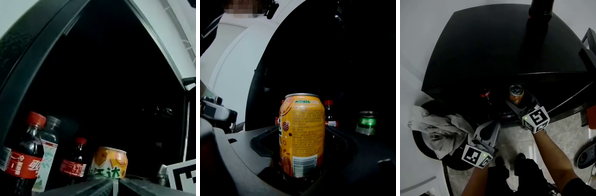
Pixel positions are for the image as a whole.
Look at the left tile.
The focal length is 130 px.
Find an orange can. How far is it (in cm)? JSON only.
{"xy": [109, 162], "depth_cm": 20.1}
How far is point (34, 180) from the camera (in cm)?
15.6
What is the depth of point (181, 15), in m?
1.358
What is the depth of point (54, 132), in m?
0.279
